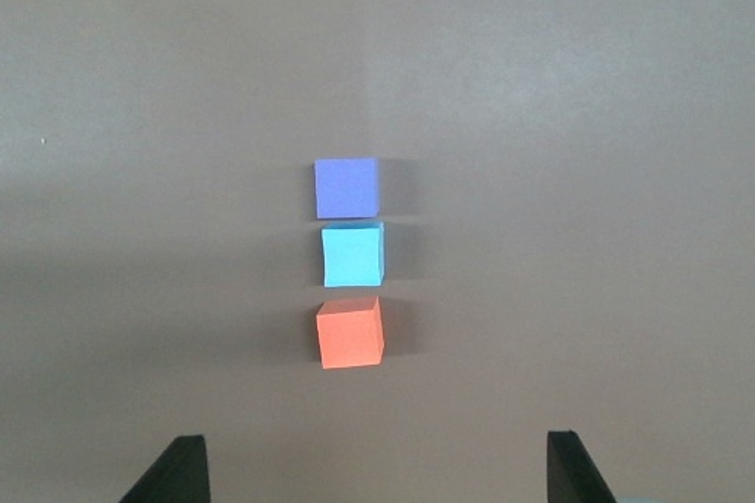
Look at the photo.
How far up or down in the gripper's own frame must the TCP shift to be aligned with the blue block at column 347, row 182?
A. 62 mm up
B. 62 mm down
A
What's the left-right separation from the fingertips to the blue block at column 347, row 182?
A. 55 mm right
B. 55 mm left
B
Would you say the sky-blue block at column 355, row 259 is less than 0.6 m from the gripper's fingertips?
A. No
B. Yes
B
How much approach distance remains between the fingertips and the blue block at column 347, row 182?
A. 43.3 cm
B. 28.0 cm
A
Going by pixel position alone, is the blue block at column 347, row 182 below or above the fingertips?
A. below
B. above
B
